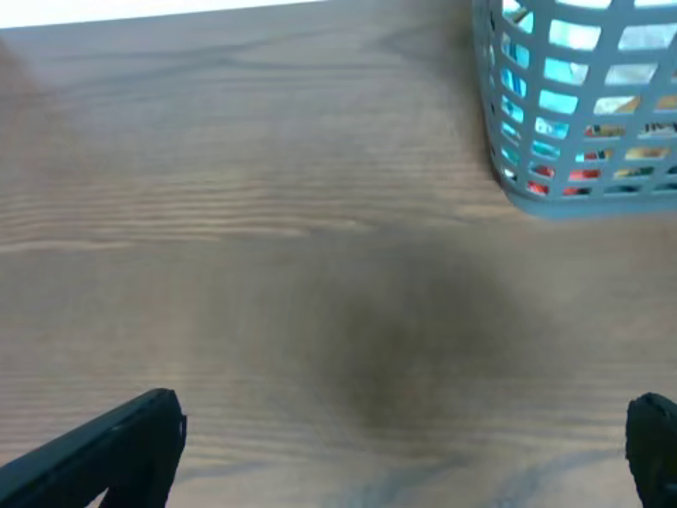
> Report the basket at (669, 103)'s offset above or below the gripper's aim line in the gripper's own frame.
Up 0.035 meters
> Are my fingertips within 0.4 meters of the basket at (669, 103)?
Yes
